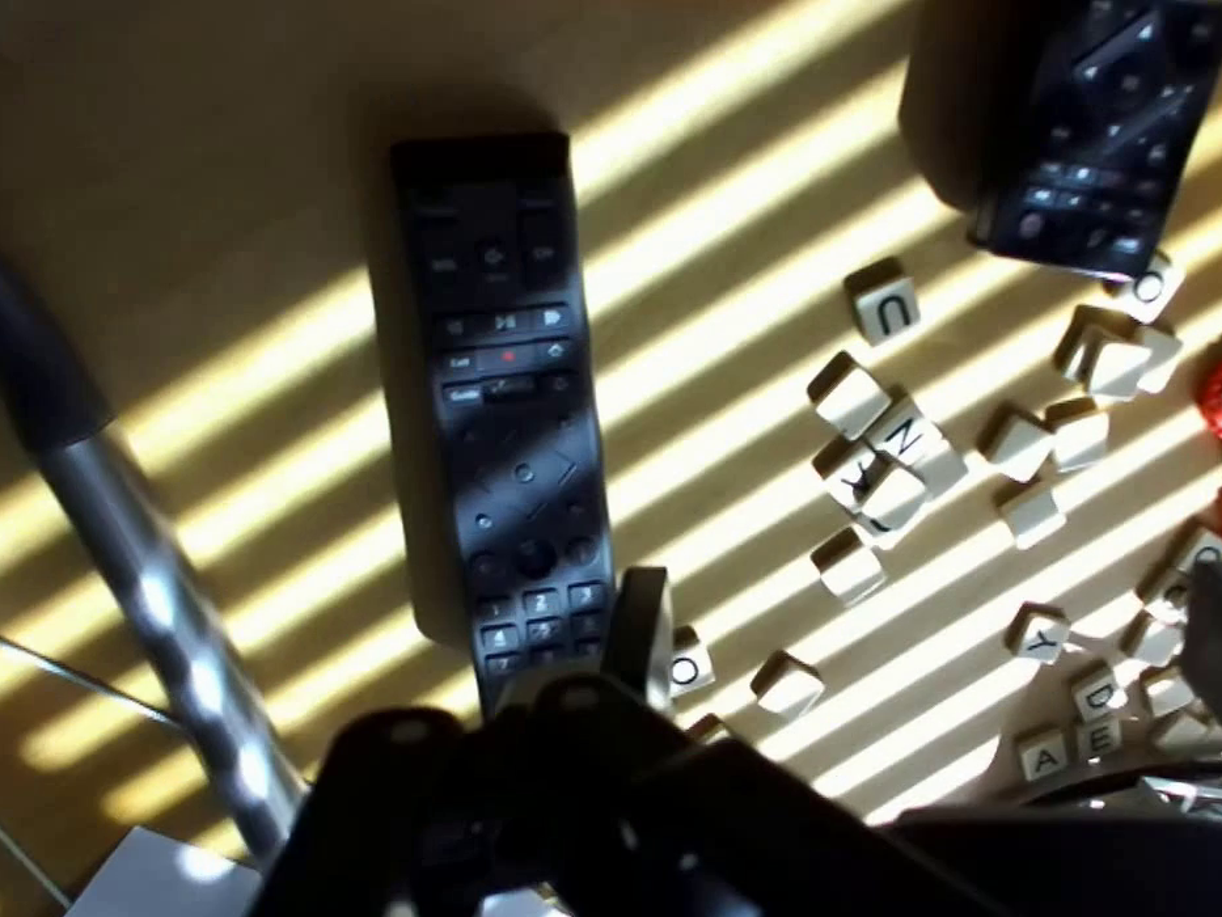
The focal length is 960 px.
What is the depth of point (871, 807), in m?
0.387
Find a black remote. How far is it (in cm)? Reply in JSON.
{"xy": [487, 205], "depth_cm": 24.2}
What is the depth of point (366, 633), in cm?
30.4
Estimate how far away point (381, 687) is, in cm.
31.3
